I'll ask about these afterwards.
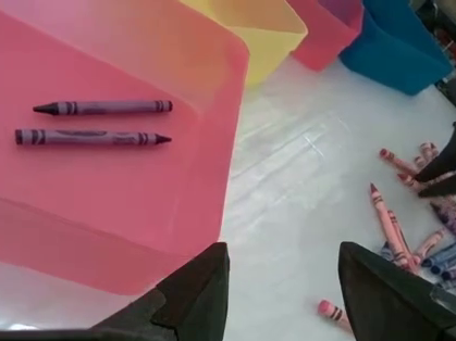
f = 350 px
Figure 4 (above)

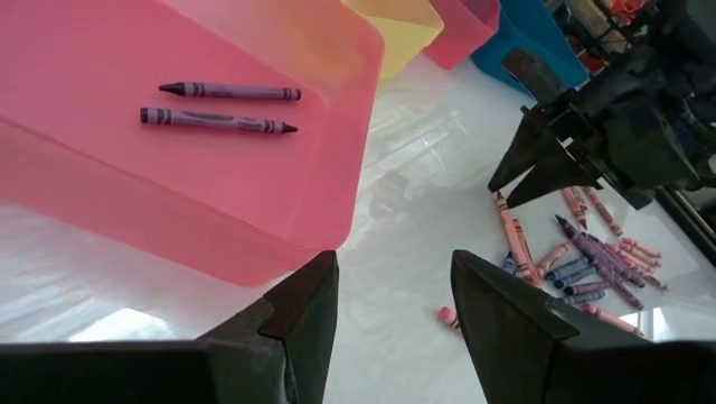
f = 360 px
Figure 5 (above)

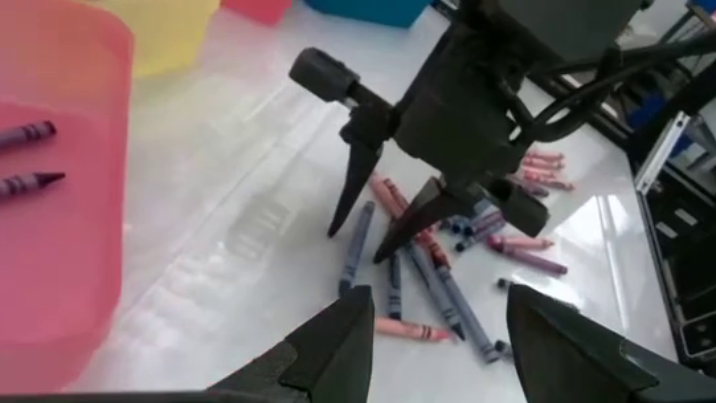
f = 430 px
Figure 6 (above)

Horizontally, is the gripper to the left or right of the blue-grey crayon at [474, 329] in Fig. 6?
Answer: left
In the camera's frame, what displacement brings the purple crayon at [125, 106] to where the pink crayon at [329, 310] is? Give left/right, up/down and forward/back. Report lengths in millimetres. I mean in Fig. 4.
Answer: right 142 millimetres, down 142 millimetres and back 1 millimetre
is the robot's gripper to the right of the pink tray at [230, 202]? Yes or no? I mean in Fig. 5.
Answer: yes
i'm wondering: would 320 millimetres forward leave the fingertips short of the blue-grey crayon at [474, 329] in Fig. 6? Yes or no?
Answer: no
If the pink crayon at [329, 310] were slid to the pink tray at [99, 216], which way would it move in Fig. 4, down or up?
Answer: up
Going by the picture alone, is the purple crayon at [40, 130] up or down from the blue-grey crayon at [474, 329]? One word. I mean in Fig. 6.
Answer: up
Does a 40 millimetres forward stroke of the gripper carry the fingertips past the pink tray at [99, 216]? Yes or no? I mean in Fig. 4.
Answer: no
